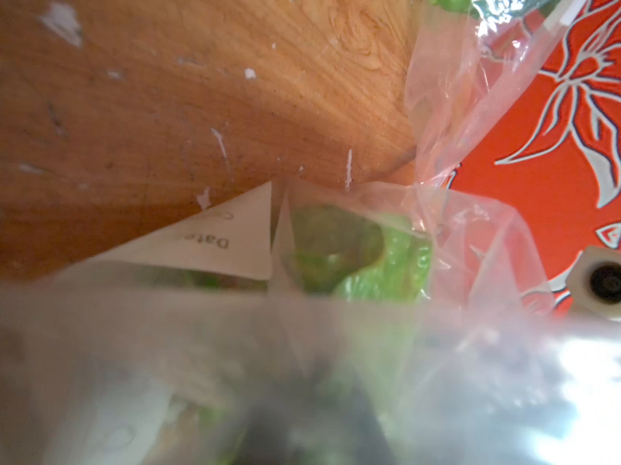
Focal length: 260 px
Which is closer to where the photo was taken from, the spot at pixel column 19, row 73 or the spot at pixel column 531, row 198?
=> The spot at pixel column 19, row 73
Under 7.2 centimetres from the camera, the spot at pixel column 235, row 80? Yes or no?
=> No
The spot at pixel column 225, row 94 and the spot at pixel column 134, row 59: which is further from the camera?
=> The spot at pixel column 225, row 94
